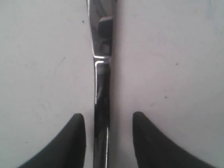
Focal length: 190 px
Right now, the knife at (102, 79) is 36 millimeters from the gripper tips.
